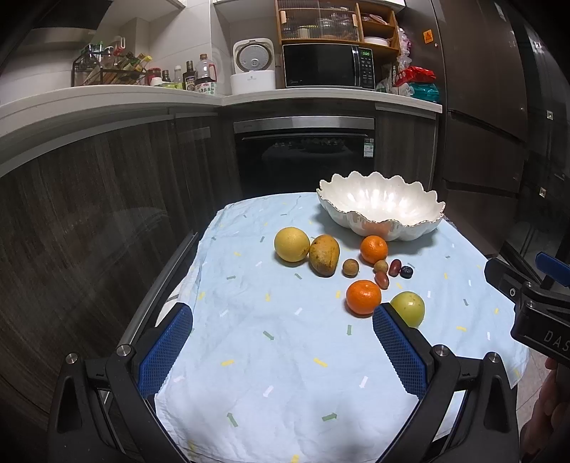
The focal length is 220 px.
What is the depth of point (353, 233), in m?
0.416
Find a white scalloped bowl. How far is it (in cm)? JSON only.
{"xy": [392, 208], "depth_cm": 49.1}
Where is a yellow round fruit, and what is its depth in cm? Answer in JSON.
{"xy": [291, 243], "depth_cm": 32.6}
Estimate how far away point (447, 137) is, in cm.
67.4
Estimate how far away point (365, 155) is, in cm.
83.5
